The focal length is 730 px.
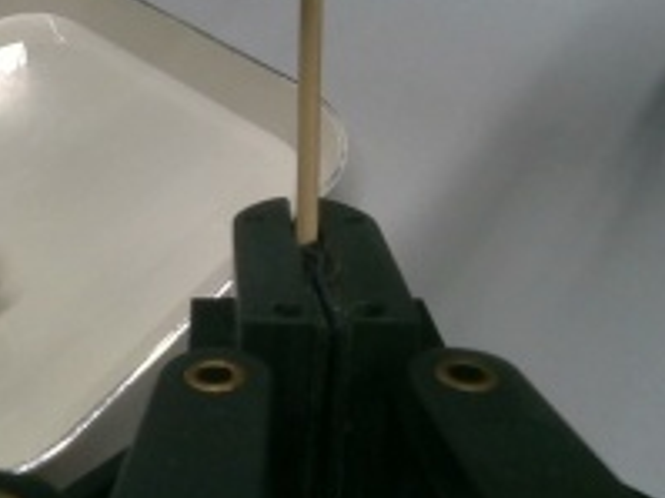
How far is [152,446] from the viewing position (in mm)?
61

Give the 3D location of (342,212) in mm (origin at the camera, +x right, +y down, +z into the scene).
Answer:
(1, -5, 107)

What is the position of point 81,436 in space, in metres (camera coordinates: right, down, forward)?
(-0.050, 0.038, 0.142)

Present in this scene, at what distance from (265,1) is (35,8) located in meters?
0.09

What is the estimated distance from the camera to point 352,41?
27.1 centimetres

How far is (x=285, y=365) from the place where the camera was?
80 mm

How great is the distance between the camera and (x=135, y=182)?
0.20 m

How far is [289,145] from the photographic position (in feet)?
0.74

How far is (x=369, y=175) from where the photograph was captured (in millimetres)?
226

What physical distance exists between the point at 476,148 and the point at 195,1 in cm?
12.1

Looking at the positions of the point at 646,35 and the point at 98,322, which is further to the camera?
the point at 646,35

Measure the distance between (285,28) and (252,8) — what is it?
17 mm

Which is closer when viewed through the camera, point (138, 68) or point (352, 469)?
point (352, 469)

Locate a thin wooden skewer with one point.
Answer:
(312, 68)

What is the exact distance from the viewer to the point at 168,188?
0.674 feet

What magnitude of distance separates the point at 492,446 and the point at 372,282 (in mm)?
27

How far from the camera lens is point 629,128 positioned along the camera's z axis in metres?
0.26
